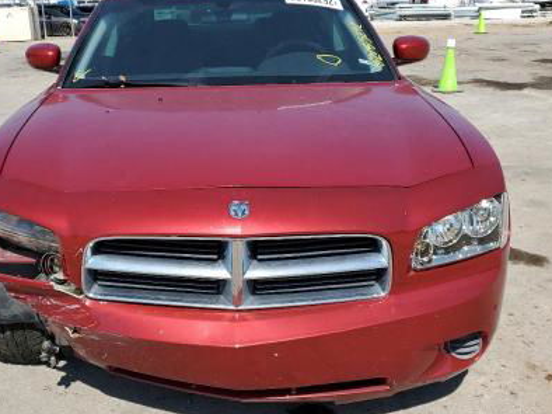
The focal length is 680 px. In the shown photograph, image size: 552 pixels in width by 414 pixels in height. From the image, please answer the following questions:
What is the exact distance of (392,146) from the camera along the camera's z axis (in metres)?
2.50

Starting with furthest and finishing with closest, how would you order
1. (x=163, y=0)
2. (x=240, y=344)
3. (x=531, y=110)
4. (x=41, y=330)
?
(x=531, y=110), (x=163, y=0), (x=41, y=330), (x=240, y=344)

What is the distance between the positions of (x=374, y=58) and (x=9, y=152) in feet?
6.45

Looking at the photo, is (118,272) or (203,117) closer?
(118,272)

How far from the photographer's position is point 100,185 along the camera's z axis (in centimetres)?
224

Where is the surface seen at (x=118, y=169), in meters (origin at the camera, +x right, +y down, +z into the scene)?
(-0.55, -0.13, 2.32)

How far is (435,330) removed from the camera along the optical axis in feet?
7.29

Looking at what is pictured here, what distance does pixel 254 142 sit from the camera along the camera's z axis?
8.14 ft

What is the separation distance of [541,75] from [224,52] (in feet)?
34.5

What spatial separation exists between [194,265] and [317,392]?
58 centimetres

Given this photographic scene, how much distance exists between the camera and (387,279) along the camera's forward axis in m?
2.21

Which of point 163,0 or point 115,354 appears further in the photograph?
point 163,0

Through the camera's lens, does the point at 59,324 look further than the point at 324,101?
No

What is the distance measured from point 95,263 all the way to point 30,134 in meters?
0.81

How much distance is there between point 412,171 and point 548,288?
77.0 inches

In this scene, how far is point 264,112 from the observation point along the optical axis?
281 cm

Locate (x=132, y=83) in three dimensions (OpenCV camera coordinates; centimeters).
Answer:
(-70, -60, 328)

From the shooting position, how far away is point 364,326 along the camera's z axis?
7.00 ft

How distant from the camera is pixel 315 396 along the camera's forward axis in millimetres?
2219

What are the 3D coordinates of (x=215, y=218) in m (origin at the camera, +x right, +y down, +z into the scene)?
(-0.19, 0.03, 2.10)

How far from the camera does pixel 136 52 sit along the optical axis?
11.5 feet

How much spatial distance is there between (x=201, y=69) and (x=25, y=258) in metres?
1.51

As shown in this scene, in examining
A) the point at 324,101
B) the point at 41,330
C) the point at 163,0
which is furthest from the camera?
the point at 163,0
